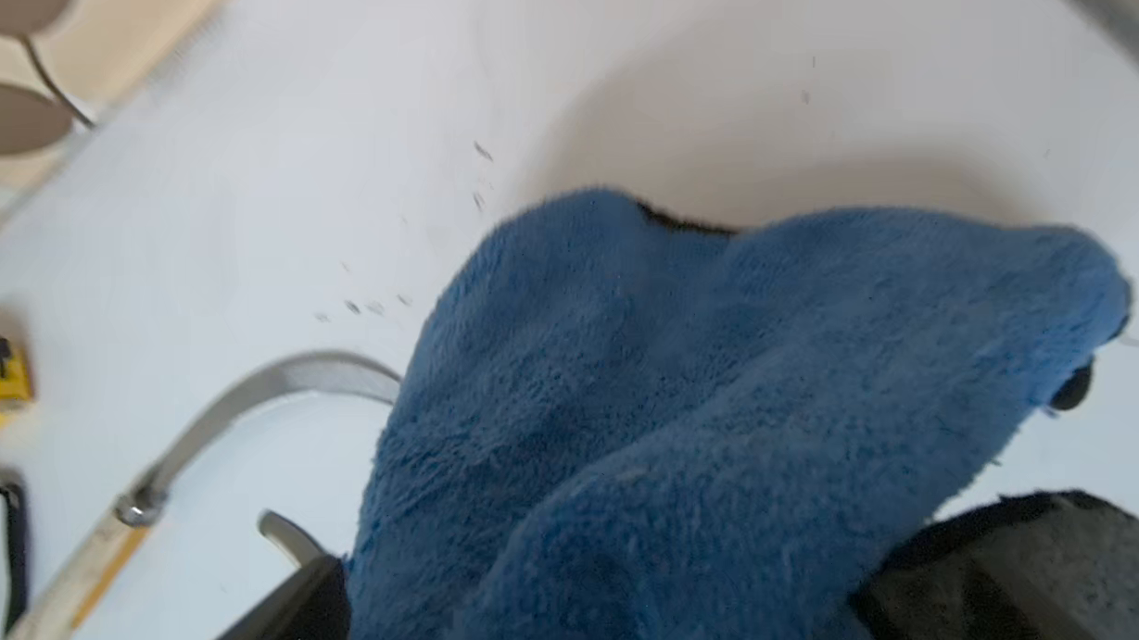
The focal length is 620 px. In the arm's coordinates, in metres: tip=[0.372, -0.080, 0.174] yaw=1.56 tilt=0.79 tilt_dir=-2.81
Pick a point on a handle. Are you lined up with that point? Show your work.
Handle: pixel (69, 598)
Where the gripper would land if lowered straight down: (783, 493)
Error right in the image ~ -0.366 m
Error up in the image ~ -0.061 m
Image right, in the arm's axes = (cos(yaw), sin(yaw)) = (cos(1.56), sin(1.56)) = (0.011, 1.000)
Image up, in the arm's axes = (-sin(yaw), cos(yaw)) = (-1.000, 0.011)
Move = error right * image right + error up * image up = -0.366 * (0.011, 1.000) + (-0.061) * (-1.000, 0.011) = (0.057, -0.367) m
Target = tip + move = (0.372, -0.080) + (0.057, -0.367) = (0.429, -0.447) m
Length of the move = sqrt(0.057**2 + (-0.367)**2) = 0.371 m
Lined up (within 0.02 m)? 0.371 >= 0.02, so no
